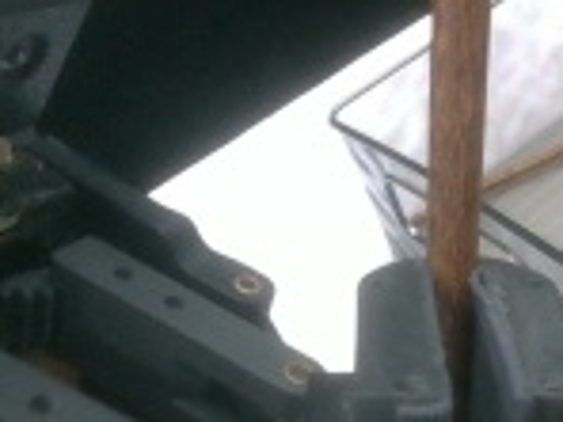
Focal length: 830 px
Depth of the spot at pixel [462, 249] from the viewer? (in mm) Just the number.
95

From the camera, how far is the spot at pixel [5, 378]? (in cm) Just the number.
9.9

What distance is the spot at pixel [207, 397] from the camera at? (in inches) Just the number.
5.2

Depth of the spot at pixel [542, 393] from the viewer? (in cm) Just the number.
7.3

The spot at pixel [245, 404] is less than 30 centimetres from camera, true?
yes

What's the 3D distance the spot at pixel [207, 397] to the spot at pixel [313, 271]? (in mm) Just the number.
256

